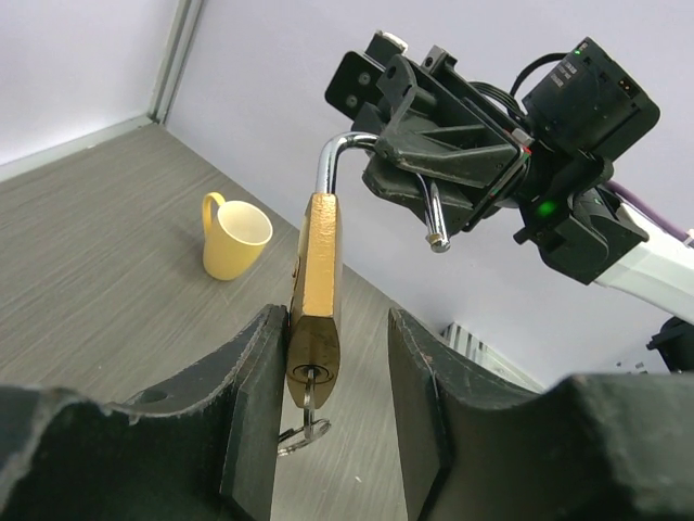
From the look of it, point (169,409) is 6.1 centimetres from the camera.
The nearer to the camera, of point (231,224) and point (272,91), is point (231,224).
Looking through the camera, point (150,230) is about 62.7 centimetres away.
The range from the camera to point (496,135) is 20.6 centimetres.
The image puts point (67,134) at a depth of 65.2 centimetres.
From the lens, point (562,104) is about 26.6 centimetres away.
